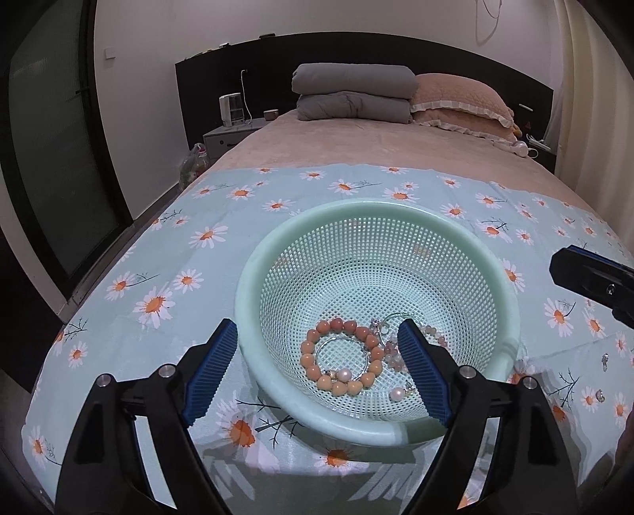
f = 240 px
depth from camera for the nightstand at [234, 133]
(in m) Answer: Around 1.285 meters.
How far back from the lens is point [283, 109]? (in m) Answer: I'd estimate 1.482 meters.
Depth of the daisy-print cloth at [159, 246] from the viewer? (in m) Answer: It's about 0.336 meters away.
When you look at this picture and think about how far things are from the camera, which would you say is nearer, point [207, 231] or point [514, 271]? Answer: That would be point [514, 271].
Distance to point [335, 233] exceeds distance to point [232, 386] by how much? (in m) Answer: by 0.067 meters
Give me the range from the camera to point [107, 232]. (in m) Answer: Approximately 1.077 meters.
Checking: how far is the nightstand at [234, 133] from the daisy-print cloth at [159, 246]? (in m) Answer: That's roughly 1.227 meters.
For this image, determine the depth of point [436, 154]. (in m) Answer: It's 0.650 meters away.
